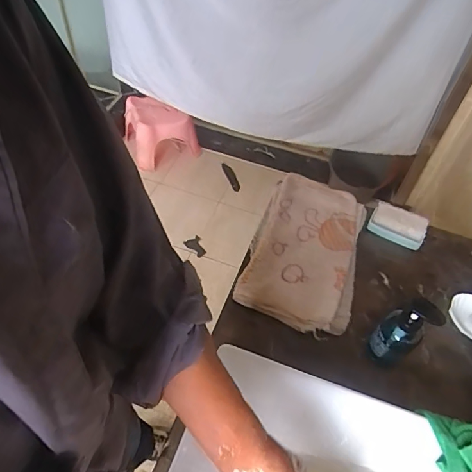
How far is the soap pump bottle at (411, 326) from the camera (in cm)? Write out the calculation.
Edges: (372, 356), (435, 305)
Real size ≈ 13.8 cm
Apparent size = √((435 − 372)² + (356 − 305)²) = 81 px
Focal length ≈ 410 px
Depth = focal length × real size / apparent size = 410 × 13.8 / 81 = 69.9 cm
